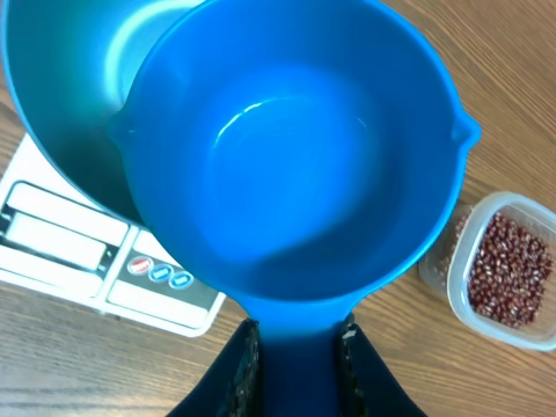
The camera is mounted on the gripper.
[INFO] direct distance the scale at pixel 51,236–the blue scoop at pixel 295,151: 18.4 cm
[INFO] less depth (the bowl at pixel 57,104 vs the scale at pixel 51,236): the bowl
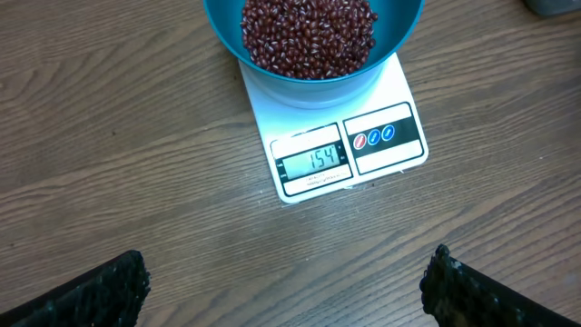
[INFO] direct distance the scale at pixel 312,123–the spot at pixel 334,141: 2.7 cm
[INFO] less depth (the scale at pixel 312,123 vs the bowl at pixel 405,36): the bowl
